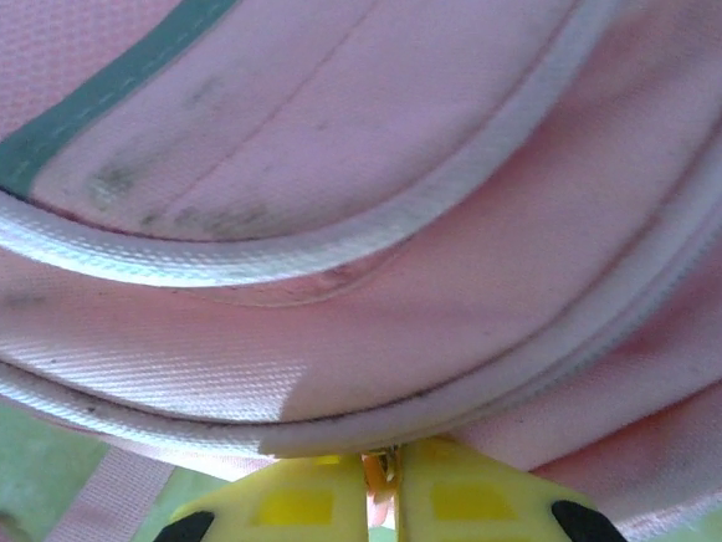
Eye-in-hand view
Prompt: Is the spot at pixel (656, 540) farther from the camera than the spot at pixel (361, 331), or is it the other way around? Answer in a sentence.
Response: Given the spot at pixel (656, 540) and the spot at pixel (361, 331), the farther one from the lens is the spot at pixel (656, 540).

Prompt: Work out how far the spot at pixel (259, 385) is from the camera's viewpoint. Answer in a sentence.
Response: The distance between the camera and the spot at pixel (259, 385) comes out to 7.7 centimetres.

Prompt: Need depth of the spot at pixel (600, 326) from the camera. Answer in a sentence.
Response: The distance between the camera and the spot at pixel (600, 326) comes out to 7.3 centimetres.

Prompt: Depth of the spot at pixel (27, 220) from the viewer? Answer in a sentence.
Response: The depth of the spot at pixel (27, 220) is 6.9 centimetres.

Prompt: Camera-to-spot at pixel (687, 67) range? Answer in a sentence.
Response: Looking through the camera, the spot at pixel (687, 67) is about 7.1 centimetres away.

